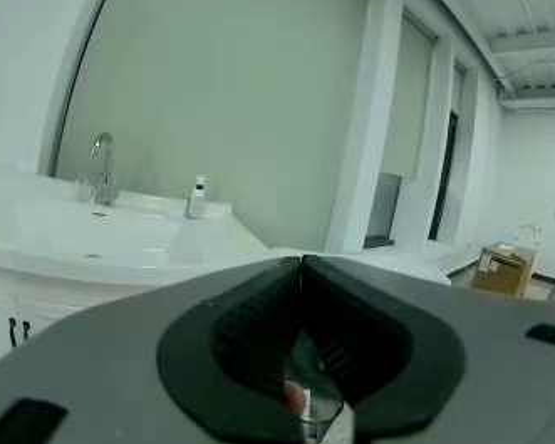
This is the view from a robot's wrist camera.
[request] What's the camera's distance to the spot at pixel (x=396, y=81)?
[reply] Around 1.58 meters.
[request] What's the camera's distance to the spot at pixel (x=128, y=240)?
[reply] Around 0.65 meters.
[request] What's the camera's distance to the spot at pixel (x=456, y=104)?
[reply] Around 2.18 meters.
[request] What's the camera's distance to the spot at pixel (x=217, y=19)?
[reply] Around 0.89 meters.
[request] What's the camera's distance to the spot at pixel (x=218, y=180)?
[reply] Around 1.18 meters.
